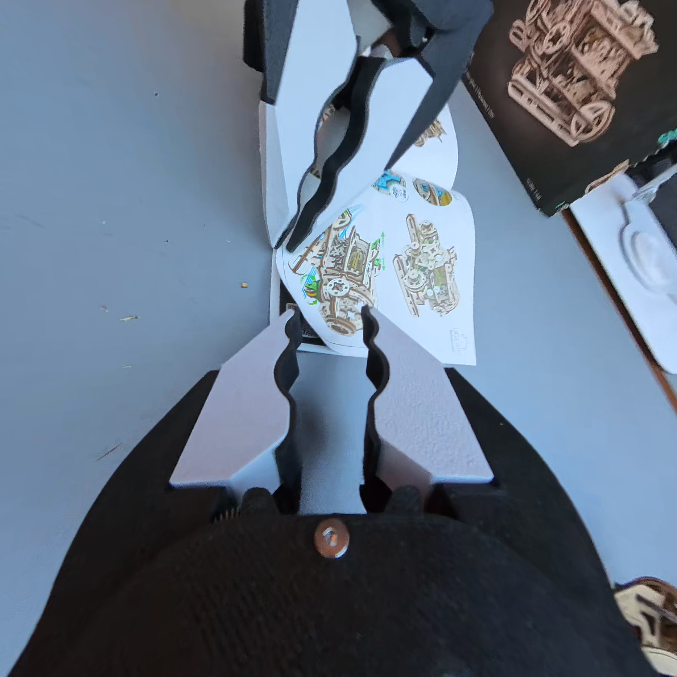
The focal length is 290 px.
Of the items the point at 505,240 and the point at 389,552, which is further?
the point at 505,240

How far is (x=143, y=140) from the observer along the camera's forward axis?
0.157m

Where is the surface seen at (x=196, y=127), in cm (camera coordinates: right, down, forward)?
(-8.4, -12.5, 17.1)

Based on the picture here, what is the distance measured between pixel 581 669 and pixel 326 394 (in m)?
0.125

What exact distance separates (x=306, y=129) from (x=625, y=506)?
32.3 cm

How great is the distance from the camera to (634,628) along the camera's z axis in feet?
0.491

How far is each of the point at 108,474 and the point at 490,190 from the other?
1.081 ft

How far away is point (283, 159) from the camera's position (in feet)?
0.413

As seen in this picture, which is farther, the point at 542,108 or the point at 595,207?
the point at 595,207

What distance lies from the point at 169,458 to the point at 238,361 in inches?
1.44

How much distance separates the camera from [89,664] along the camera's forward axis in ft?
0.126

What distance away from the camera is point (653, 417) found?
10.29 inches

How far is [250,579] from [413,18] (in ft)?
0.590

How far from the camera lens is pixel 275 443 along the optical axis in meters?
0.071

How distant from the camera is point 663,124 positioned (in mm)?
199

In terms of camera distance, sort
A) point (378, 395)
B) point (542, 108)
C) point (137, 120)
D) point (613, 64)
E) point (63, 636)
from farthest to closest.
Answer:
point (542, 108)
point (613, 64)
point (137, 120)
point (378, 395)
point (63, 636)

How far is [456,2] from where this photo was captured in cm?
11.1

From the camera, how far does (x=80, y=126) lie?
0.146 metres

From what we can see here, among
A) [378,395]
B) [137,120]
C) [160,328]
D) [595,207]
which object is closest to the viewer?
[378,395]

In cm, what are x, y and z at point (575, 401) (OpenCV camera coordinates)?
(18.4, 4.9, 22.9)

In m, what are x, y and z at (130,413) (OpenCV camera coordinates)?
(-0.088, 0.032, 0.123)

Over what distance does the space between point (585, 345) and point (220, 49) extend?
35.8 centimetres

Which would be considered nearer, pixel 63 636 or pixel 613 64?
pixel 63 636
